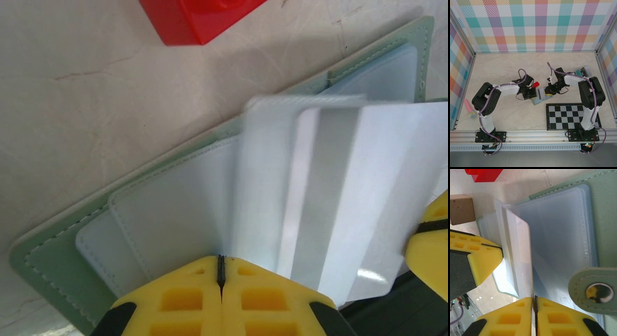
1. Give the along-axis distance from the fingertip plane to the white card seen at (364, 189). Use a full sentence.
In the gripper's forward direction, the gap from the tips to the white card seen at (364, 189) measures 1cm.
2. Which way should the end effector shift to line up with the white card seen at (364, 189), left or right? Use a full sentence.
Measured against the claw, the white card seen at (364, 189) lies right.
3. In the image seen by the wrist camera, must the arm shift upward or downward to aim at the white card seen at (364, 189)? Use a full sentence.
To be aimed dead at the white card seen at (364, 189), I should move in my camera view up.
